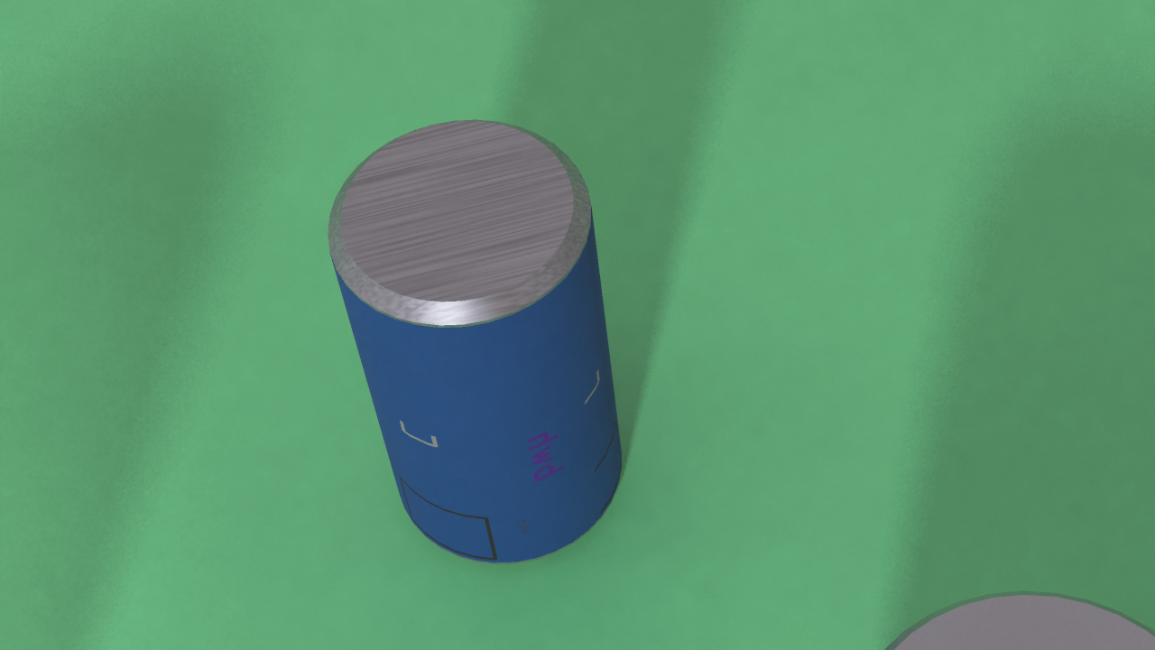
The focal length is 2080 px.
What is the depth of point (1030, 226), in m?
0.65
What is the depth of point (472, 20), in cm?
72.5
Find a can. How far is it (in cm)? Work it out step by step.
Location: (482, 336)
Edges: (360, 357), (605, 327)
Span in the image = √((605 − 360)² + (357 − 327)²) = 247 px
Real span ≈ 6.4 cm
Depth = focal length × real span ÷ span in the image = 2080 × 6.4 ÷ 247 = 53.9 cm
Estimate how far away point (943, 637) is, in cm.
40.1
